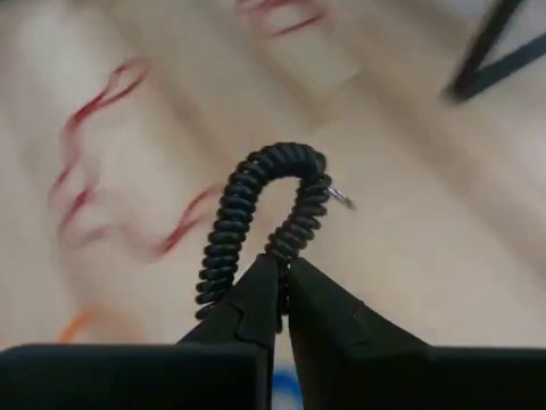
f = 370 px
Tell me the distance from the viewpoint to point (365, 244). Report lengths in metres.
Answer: In this image, the depth of point (365, 244) is roughly 0.242 m.
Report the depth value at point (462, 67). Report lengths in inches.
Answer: From the viewpoint of this photo, point (462, 67) is 10.3 in away.
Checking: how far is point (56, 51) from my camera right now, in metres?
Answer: Along the camera's viewing axis, point (56, 51) is 0.335 m out.
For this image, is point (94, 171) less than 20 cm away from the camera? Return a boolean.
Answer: false
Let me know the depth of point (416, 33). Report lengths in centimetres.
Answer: Relative to the camera, point (416, 33) sits at a depth of 32.0 cm.
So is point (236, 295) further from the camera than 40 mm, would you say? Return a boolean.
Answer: true
